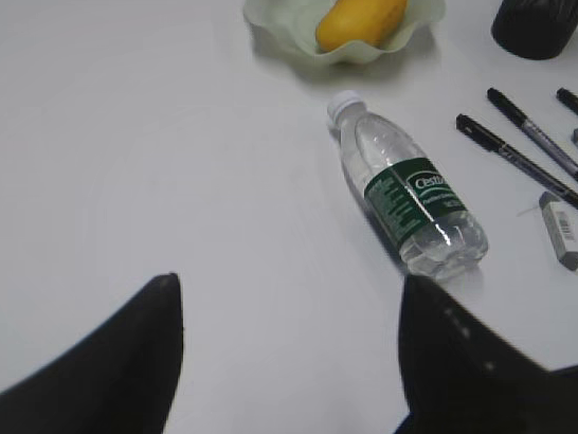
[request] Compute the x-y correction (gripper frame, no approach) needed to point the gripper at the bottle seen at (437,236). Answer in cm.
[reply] 10.4 cm right / 9.2 cm down
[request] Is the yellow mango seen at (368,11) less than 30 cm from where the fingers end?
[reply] No
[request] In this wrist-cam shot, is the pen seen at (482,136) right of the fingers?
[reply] Yes
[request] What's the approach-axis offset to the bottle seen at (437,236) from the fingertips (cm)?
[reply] 21.6 cm
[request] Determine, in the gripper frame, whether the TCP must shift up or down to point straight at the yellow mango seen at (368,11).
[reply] Up
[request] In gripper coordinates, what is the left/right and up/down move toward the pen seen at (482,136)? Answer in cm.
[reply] 17.8 cm right / 6.2 cm down
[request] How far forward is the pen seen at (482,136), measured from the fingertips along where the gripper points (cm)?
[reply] 35.2 cm
